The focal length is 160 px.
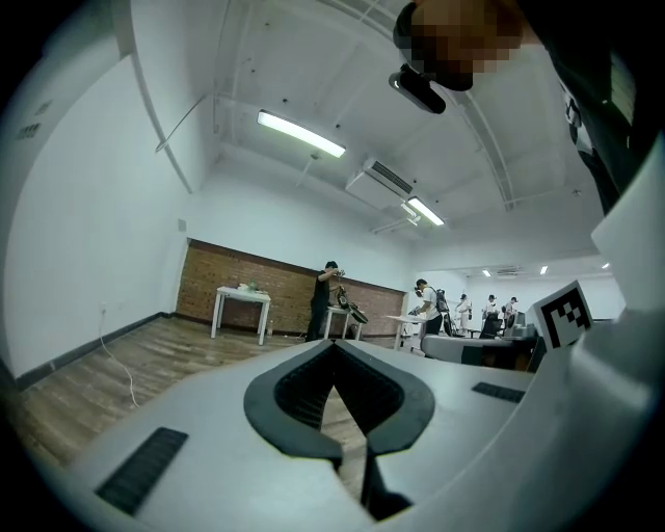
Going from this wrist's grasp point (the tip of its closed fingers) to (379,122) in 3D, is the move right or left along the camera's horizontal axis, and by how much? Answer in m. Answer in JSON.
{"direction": "right", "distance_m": 0.717}

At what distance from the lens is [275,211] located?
2908 millimetres

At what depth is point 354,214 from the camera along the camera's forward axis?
3780mm

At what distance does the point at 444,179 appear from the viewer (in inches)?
97.53

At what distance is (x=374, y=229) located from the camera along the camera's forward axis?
155.04 inches

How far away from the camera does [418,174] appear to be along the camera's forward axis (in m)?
2.550

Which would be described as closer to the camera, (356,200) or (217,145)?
(217,145)

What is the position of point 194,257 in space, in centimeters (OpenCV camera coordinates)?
(-243.5, -11.5, 231.7)

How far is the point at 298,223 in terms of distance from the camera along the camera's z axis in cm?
310.8

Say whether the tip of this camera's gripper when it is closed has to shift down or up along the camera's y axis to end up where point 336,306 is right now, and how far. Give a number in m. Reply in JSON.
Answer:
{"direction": "down", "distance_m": 0.779}

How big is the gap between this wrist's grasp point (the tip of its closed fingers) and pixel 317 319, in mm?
2487

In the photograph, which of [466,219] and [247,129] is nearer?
[247,129]

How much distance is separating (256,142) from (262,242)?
6.105ft

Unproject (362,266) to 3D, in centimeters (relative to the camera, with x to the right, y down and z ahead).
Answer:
(79.1, 7.4, 378.9)

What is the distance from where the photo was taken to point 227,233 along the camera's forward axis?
8.147ft

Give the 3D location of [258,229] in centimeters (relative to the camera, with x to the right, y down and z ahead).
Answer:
(-133.8, -64.4, 274.4)

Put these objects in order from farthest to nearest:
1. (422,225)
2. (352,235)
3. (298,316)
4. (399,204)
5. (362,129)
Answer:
(422,225) → (352,235) → (298,316) → (399,204) → (362,129)

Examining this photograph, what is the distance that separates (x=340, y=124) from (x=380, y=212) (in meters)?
2.172

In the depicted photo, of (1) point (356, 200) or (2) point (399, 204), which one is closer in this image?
(2) point (399, 204)

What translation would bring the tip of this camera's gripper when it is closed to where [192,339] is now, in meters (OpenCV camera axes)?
(-1.949, 1.023, 1.561)

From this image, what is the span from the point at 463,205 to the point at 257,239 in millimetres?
4668

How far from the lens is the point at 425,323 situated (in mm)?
2562

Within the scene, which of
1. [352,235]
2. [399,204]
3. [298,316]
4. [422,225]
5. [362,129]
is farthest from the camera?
[422,225]

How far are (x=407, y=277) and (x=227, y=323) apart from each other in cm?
487.6

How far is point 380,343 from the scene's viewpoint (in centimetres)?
356.2

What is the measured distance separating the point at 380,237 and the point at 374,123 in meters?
2.812

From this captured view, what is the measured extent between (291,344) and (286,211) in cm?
254.3
